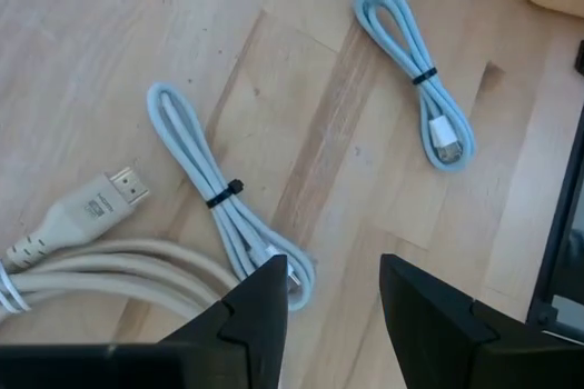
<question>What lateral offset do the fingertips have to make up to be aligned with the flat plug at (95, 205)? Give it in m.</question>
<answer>0.092 m to the left</answer>
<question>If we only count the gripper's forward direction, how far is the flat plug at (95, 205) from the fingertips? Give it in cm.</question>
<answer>about 3.8 cm</answer>
